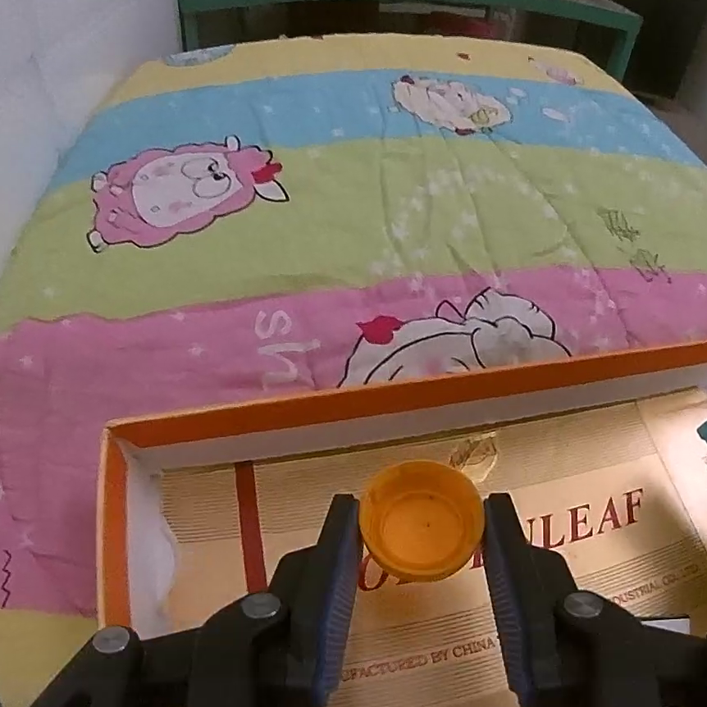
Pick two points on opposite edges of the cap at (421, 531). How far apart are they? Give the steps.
Physical span ≈ 3.0 cm
Edge pixels: (421, 459), (421, 582)
Span in the image = 582 - 459 = 123 px
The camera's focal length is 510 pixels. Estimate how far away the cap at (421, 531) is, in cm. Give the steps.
Distance = focal length × physical span / span in the image = 510 × 3.0 / 123 = 12.4 cm
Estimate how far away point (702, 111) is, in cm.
172.2
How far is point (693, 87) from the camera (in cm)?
172.1
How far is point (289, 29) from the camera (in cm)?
120.0
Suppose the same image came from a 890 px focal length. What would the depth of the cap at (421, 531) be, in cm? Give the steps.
Distance = focal length × physical span / span in the image = 890 × 3.0 / 123 = 21.7 cm
